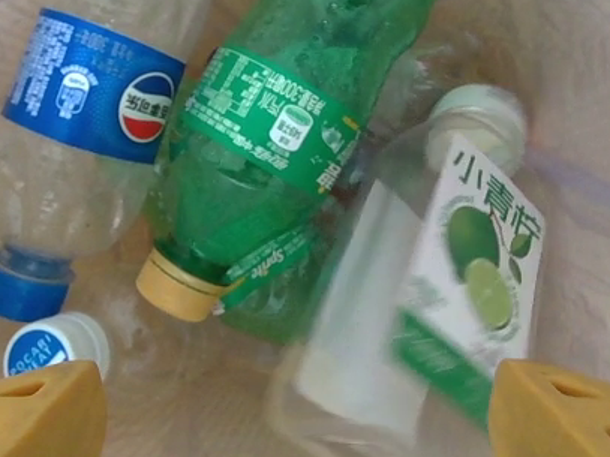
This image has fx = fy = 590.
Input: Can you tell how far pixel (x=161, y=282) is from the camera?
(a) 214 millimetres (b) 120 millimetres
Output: (a) 214 millimetres
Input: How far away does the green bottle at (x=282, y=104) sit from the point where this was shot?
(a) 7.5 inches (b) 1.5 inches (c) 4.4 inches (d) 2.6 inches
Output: (a) 7.5 inches
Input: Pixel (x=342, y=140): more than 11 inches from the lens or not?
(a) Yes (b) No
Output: (b) No
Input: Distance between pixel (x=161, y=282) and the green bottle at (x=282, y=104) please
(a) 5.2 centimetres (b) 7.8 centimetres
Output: (b) 7.8 centimetres
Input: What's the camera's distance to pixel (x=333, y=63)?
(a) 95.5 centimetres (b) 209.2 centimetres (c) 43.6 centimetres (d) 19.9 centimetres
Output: (d) 19.9 centimetres
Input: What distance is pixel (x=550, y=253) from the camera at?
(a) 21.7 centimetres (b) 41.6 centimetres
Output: (a) 21.7 centimetres
